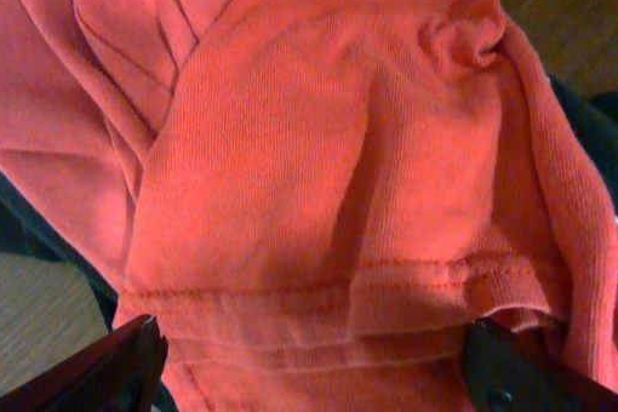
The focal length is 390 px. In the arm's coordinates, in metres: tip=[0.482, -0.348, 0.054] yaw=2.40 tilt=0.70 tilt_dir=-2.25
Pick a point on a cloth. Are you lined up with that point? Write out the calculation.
Cloth: pixel (312, 175)
Where the gripper would land if lowered straight down: (313, 335)
Gap right in the image ≈ -0.001 m
Gap up in the image ≈ 0.041 m
Image right, in the arm's axes = (cos(yaw), sin(yaw)) = (cos(2.40), sin(2.40)) = (-0.737, 0.675)
Image up, in the arm's axes = (-sin(yaw), cos(yaw)) = (-0.675, -0.737)
Move = gap right × image right + gap up × image up = -0.001 × (-0.737, 0.675) + 0.041 × (-0.675, -0.737) = (-0.027, -0.031) m
Goal = tip + move = (0.482, -0.348) + (-0.027, -0.031) = (0.455, -0.379) m
Length of the move = √((-0.027)² + (-0.031)²) = 0.041 m
Lined up (within 0.02 m)? 0.041 ≥ 0.02, so no
